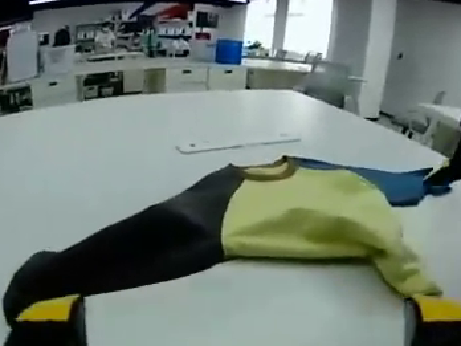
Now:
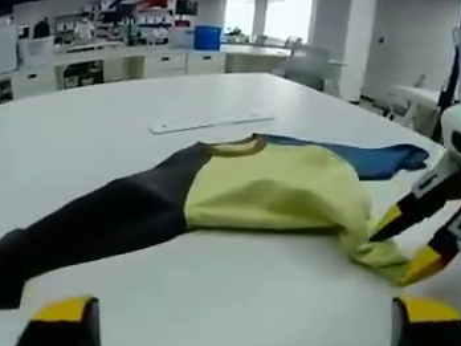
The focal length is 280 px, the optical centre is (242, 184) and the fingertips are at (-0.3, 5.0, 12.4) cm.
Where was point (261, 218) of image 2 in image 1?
[299, 247]
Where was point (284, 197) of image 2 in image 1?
[321, 226]
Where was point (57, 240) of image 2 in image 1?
[90, 267]
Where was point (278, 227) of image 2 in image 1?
[316, 257]
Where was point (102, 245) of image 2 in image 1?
[138, 273]
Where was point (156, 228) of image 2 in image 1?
[193, 257]
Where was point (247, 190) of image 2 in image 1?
[284, 218]
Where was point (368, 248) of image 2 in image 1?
[403, 277]
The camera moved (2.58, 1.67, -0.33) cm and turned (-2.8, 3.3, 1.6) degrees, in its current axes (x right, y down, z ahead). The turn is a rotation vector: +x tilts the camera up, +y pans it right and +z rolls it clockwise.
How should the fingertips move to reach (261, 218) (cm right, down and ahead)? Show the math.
Same point in image 1: (299, 247)
Lens distortion: too large to triangulate
Estimated depth ≈ 30.8 cm
Right of the camera = (x - centre x) · depth / focal length = (261 - 242) · 30.8 / 280 = 2.1 cm
Down from the camera = (y - centre y) · depth / focal length = (218 - 184) · 30.8 / 280 = 3.7 cm
Offset = (right, down, depth) - fingertips = (2.1, 3.7, 30.8) - (-0.3, 5.0, 12.4) = (2.4, -1.3, 18.4) cm
Would closing now pinch that exact spot? no
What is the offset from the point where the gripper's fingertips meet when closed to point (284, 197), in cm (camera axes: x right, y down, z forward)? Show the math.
Same point in image 1: (321, 226)
Lens distortion: too large to triangulate
Estimated depth ≈ 31.2 cm
Right of the camera = (x - centre x) · depth / focal length = (284 - 242) · 31.2 / 280 = 4.7 cm
Down from the camera = (y - centre y) · depth / focal length = (197 - 184) · 31.2 / 280 = 1.4 cm
Offset = (right, down, depth) - fingertips = (4.7, 1.4, 31.2) - (-0.3, 5.0, 12.4) = (5.0, -3.6, 18.8) cm
Would closing now pinch that exact spot? no
